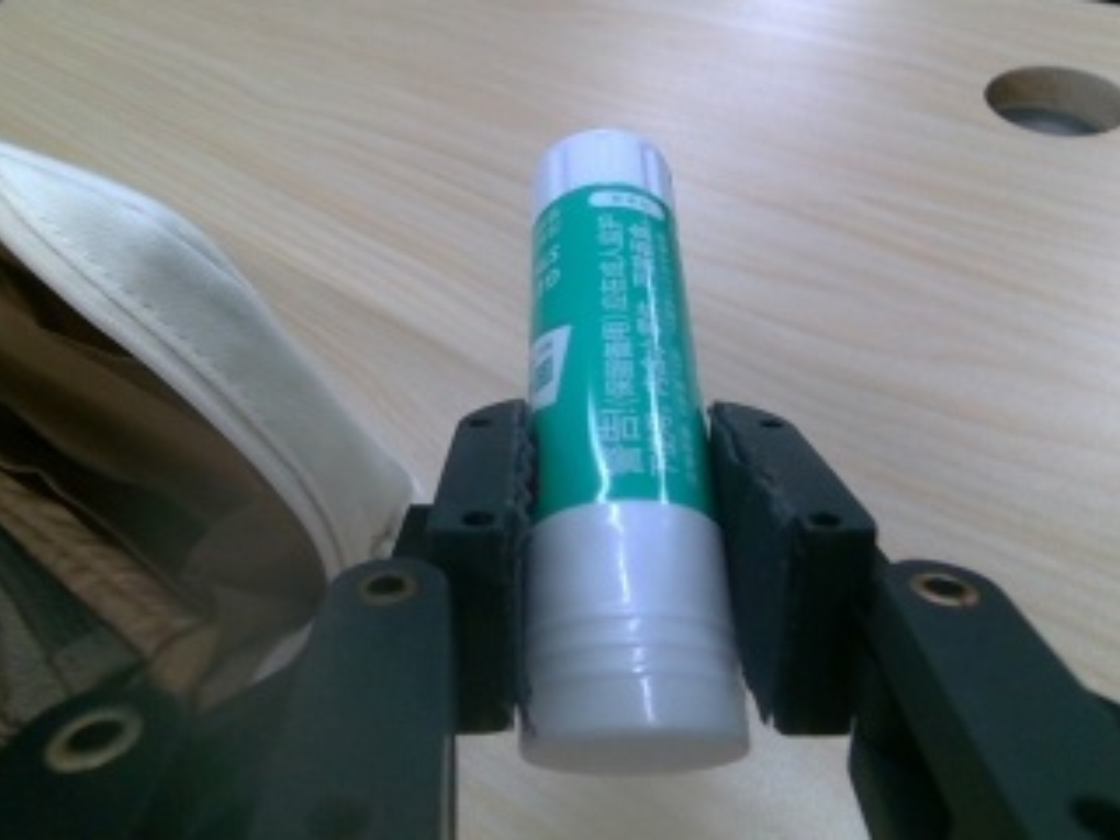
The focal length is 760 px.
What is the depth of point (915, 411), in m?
0.211
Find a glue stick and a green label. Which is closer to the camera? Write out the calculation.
Glue stick: at (631, 705), depth ≈ 7.6 cm
Green label: at (610, 393), depth ≈ 9.7 cm
Compare the depths: 7.6 < 9.7
Closer to the camera: glue stick
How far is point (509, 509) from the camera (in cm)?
7.8
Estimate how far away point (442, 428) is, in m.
0.223
